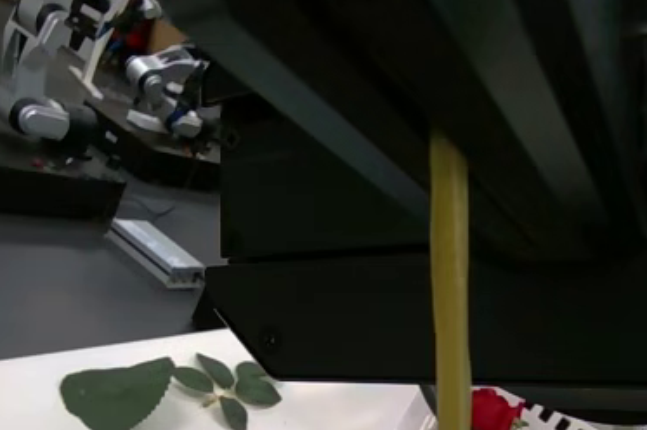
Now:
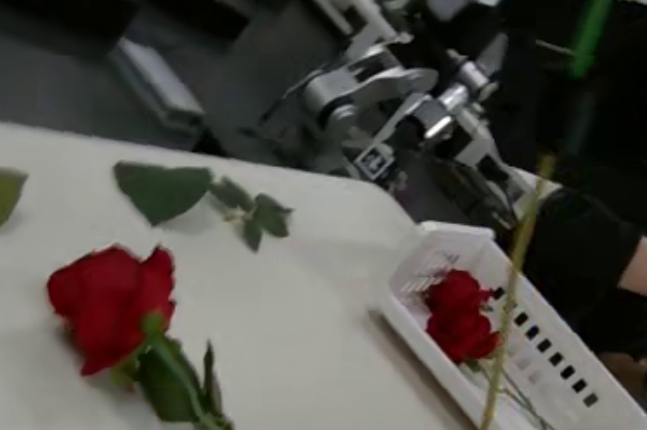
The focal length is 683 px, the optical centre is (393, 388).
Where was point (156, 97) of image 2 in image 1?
[156, 264]
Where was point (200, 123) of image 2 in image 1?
[201, 277]
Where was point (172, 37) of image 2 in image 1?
[165, 203]
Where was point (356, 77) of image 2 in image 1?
hidden
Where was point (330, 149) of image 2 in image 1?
hidden
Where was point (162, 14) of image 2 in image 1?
[152, 185]
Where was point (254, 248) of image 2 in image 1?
out of view
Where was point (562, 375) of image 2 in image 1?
out of view
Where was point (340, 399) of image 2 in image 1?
out of view
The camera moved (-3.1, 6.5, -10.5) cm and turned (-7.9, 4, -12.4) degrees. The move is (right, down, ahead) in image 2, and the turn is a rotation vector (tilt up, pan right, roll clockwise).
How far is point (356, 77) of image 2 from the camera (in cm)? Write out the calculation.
Same point in image 1: hidden, so can't triangulate
Estimated depth ≈ 219.4 cm
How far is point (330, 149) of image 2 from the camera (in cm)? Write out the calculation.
Same point in image 1: hidden, so can't triangulate
Estimated depth ≈ 238.3 cm
